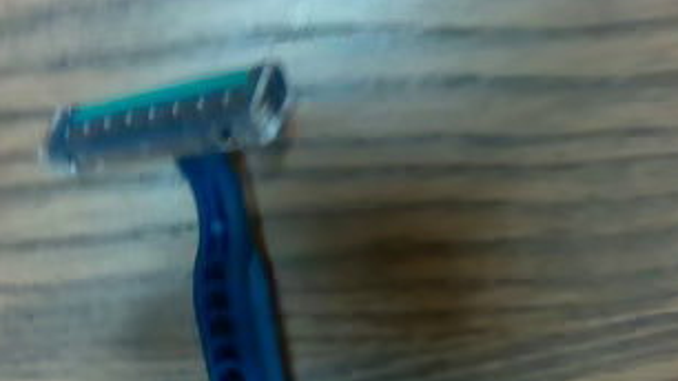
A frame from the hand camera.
(1) How far apart are the spot at pixel (417, 160) and the spot at pixel (271, 151) in real space, point to point?
Solution: roughly 0.025 m
(2) Range to the spot at pixel (271, 151)?
Solution: 0.123 m.
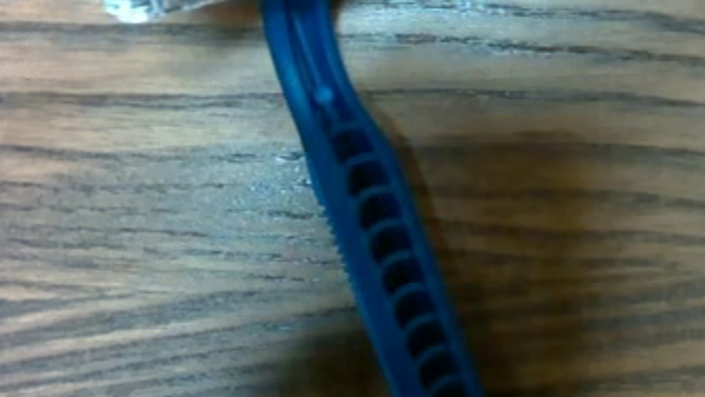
(3) How far apart are the spot at pixel (243, 108) and the spot at pixel (108, 96) in real space, point to point?
Solution: roughly 0.019 m
(4) Range to the spot at pixel (611, 357)?
Solution: 0.095 m.
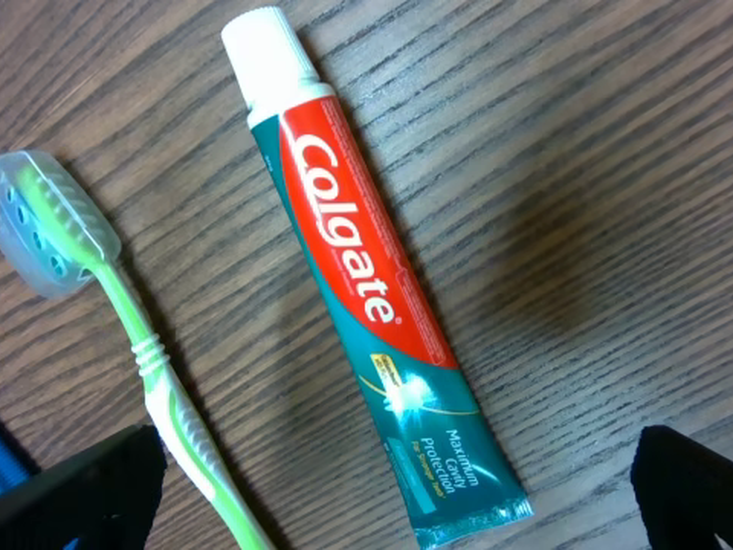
(5) How far apart are the spot at pixel (466, 387) and the spot at pixel (596, 443) in real space, point to point?
Solution: roughly 0.041 m
(6) Range to the spot at pixel (445, 384)?
Solution: 0.125 m.
